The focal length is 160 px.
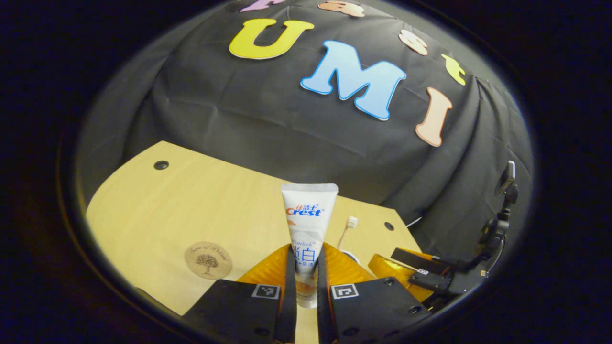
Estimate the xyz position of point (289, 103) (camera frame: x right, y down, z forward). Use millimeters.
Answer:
(-69, -343, 572)

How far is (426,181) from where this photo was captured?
70.9cm

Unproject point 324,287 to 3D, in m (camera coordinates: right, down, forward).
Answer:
(0.011, 0.076, 0.067)

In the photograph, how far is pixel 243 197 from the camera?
1.519ft

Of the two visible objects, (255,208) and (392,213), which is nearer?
(255,208)

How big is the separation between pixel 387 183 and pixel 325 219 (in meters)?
0.783

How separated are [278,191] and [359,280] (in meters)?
0.515

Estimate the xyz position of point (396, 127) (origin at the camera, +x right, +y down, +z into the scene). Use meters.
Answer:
(0.427, -0.259, 0.604)

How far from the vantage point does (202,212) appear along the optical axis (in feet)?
1.105

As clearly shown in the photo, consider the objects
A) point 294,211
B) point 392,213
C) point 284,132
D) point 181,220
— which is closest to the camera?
point 294,211

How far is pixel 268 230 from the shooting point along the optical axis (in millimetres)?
387

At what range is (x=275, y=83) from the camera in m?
0.528

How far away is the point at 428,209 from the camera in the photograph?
80.5cm

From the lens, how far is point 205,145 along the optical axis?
61.8 cm

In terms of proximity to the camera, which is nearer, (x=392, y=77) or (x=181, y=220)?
(x=181, y=220)

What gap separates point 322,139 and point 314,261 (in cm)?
60.2

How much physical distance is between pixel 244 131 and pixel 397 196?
919 mm

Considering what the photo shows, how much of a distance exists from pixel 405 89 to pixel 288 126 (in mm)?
612

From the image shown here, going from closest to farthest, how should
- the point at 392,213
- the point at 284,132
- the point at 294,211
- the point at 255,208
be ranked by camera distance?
1. the point at 294,211
2. the point at 255,208
3. the point at 284,132
4. the point at 392,213

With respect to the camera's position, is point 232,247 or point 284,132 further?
point 284,132

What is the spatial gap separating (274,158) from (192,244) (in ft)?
1.718

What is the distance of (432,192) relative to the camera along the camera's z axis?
2.405 feet

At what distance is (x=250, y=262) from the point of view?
27.7cm
